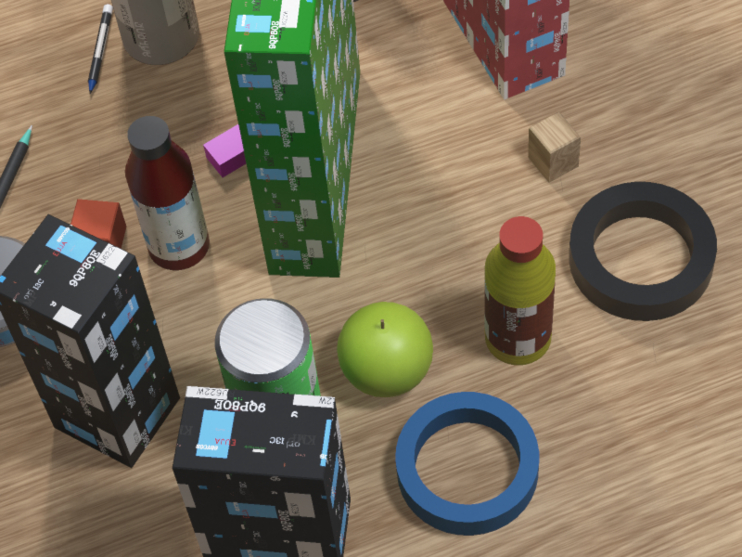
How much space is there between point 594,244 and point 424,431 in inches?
8.49

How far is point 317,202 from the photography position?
1312mm

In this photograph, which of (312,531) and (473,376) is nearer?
(312,531)

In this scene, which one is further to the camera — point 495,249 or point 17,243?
point 17,243

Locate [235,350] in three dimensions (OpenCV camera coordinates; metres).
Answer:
(-0.093, 0.049, 1.234)

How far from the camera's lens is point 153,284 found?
4.620 feet

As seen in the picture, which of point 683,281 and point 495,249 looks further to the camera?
point 683,281

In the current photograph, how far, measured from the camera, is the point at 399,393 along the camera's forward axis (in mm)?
1317

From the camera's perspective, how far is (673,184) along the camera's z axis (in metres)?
1.430

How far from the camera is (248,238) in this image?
142.6 cm

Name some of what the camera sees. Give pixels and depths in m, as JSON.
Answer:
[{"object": "box", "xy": [296, 124], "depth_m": 1.230}]

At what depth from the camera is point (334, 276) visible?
4.592ft

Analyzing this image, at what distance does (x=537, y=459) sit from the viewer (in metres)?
1.287

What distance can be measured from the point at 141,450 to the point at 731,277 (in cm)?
46.6

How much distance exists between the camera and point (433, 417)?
1.309 m

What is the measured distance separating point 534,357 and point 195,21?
1.365ft

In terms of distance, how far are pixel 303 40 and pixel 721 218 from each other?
1.358 ft

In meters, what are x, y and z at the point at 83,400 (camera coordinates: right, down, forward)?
(-0.200, 0.085, 1.257)
